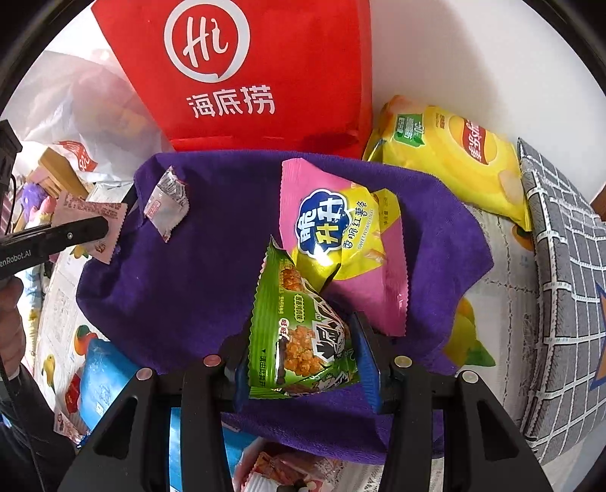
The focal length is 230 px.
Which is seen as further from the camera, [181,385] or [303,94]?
[303,94]

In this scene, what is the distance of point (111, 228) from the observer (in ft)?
0.46

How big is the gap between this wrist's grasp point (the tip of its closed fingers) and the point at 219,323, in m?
0.08

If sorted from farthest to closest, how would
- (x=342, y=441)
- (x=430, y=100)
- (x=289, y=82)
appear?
(x=430, y=100) > (x=289, y=82) > (x=342, y=441)

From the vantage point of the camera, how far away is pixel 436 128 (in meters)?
0.17

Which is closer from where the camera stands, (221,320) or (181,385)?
(181,385)

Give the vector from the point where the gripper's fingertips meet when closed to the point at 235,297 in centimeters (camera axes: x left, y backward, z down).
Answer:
(5.7, -4.4, -0.5)

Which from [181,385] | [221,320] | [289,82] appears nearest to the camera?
[181,385]

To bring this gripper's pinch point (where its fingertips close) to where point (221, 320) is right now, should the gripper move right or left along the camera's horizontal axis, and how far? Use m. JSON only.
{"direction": "left", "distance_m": 0.068}

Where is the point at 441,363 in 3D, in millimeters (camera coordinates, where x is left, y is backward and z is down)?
(-73, -103, 58)

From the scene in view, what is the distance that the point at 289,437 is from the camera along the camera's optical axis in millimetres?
101

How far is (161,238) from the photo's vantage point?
0.689 ft

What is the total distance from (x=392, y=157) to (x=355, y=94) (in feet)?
0.22

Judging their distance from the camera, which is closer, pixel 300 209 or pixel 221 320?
pixel 300 209

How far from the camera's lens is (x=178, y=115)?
17.8 centimetres

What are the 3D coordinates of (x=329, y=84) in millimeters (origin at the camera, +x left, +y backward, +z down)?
(-14, -122, -114)

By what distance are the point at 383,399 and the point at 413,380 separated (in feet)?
0.04

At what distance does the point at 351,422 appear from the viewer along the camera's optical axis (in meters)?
0.12

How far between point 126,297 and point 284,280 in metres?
0.20

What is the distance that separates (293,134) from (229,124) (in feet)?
0.21

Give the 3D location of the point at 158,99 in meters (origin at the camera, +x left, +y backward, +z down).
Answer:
(0.150, -0.157, -0.159)

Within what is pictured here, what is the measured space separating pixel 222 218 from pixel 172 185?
0.235ft

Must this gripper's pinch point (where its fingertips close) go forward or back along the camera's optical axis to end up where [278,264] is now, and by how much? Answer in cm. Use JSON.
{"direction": "back", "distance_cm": 2.4}

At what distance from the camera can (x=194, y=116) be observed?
178 mm

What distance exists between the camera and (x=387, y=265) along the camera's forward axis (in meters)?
0.13

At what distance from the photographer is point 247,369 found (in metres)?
0.08

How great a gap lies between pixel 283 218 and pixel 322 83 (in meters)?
0.10
